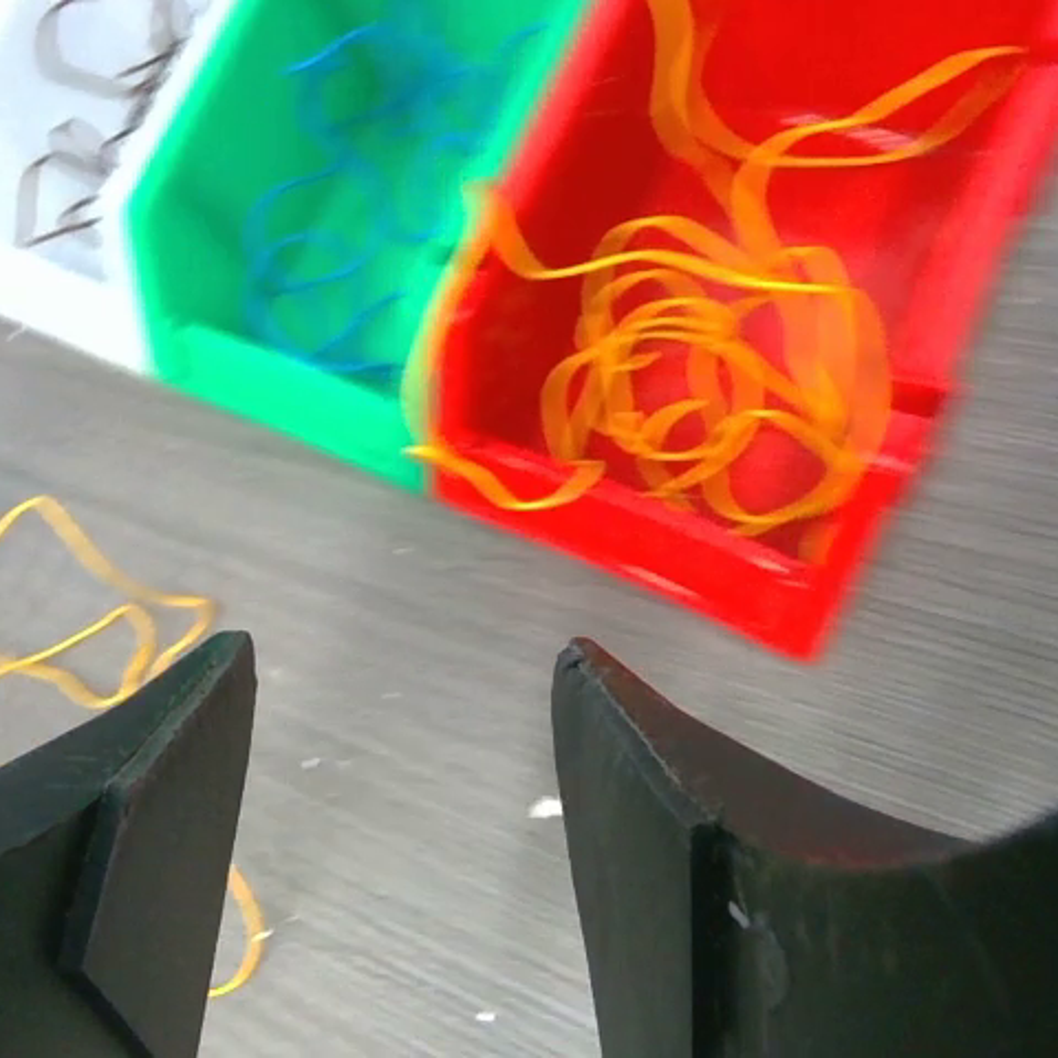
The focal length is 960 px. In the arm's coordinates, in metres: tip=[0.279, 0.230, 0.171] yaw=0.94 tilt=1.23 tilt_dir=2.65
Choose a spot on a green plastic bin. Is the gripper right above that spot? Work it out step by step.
Green plastic bin: pixel (236, 148)
Going straight down, the gripper lands at: (589, 756)
Offset right in the image ~ -0.094 m
Offset up in the image ~ 0.199 m
Image right, in the arm's axes = (cos(yaw), sin(yaw)) = (cos(0.94), sin(0.94)) = (0.590, 0.808)
Image up, in the arm's axes = (-sin(yaw), cos(yaw)) = (-0.808, 0.590)
Move = offset right * image right + offset up * image up = -0.094 * (0.590, 0.808) + 0.199 * (-0.808, 0.590) = (-0.216, 0.041) m
Goal = tip + move = (0.279, 0.230) + (-0.216, 0.041) = (0.063, 0.271) m
Length of the move = sqrt((-0.216)**2 + 0.041**2) = 0.220 m
Lined up (within 0.02 m)? 0.220 >= 0.02, so no
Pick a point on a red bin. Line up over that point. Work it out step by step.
Red bin: pixel (918, 219)
Going straight down, the gripper lands at: (589, 756)
Offset right in the image ~ 0.112 m
Offset up in the image ~ 0.154 m
Image right, in the arm's axes = (cos(yaw), sin(yaw)) = (cos(0.94), sin(0.94)) = (0.590, 0.808)
Image up, in the arm's axes = (-sin(yaw), cos(yaw)) = (-0.808, 0.590)
Move = offset right * image right + offset up * image up = 0.112 * (0.590, 0.808) + 0.154 * (-0.808, 0.590) = (-0.058, 0.181) m
Goal = tip + move = (0.279, 0.230) + (-0.058, 0.181) = (0.221, 0.411) m
Length of the move = sqrt((-0.058)**2 + 0.181**2) = 0.190 m
Already lined up (within 0.02 m)? 0.190 >= 0.02, so no
